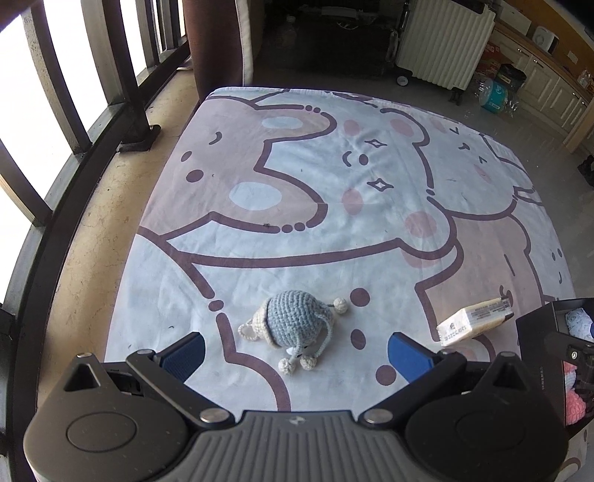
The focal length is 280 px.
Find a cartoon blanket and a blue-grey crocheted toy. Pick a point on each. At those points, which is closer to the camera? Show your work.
Cartoon blanket: pixel (390, 208), depth ~ 33.6 cm
Blue-grey crocheted toy: pixel (291, 318), depth ~ 21.5 cm
Comparison: 21.5 < 33.6
Answer: blue-grey crocheted toy
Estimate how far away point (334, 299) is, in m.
0.276
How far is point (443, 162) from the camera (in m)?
0.403
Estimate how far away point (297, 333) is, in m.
0.211
